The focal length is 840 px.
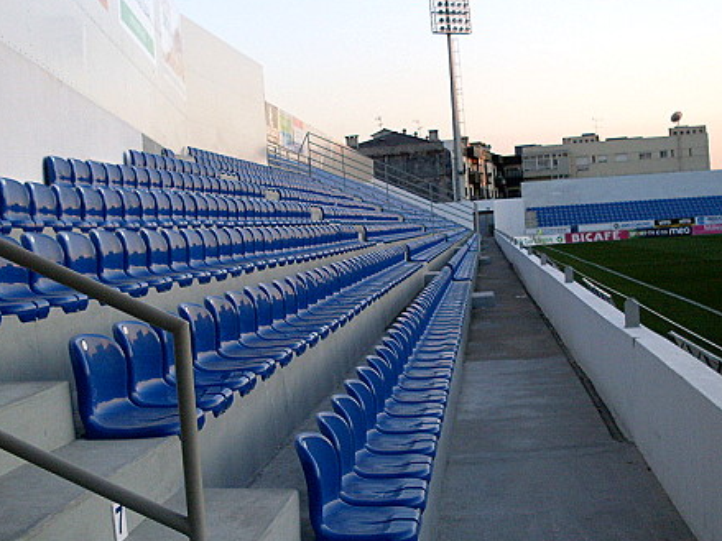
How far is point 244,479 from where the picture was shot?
11.0ft

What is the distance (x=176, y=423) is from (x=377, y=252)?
9341 mm

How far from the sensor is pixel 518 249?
19.5 metres

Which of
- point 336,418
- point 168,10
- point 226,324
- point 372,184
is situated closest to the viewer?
point 336,418

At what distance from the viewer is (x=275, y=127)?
70.2 ft

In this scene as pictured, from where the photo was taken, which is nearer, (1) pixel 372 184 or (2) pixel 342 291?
(2) pixel 342 291

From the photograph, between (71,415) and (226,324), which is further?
(226,324)

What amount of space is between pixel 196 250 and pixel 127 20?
512 cm

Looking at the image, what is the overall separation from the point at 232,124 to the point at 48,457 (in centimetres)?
1598

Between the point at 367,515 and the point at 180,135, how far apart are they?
11.2 meters

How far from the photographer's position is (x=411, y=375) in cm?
492

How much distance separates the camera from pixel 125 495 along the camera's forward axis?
1521mm

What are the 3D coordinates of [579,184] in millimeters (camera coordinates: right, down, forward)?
(10119, -3955, 38467)

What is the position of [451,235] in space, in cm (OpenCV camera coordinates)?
(260, -99, 2399)

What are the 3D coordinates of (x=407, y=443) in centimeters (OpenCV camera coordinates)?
(20, 73, 354)

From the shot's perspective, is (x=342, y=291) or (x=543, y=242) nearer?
(x=342, y=291)

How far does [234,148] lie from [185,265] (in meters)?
12.1

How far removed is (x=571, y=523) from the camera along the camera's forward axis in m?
4.08

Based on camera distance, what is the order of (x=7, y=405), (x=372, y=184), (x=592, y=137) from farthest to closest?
(x=592, y=137), (x=372, y=184), (x=7, y=405)

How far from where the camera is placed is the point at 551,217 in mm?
37506

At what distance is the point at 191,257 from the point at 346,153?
2303 centimetres

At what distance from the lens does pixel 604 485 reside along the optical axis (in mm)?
4635

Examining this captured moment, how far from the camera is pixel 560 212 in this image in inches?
1485
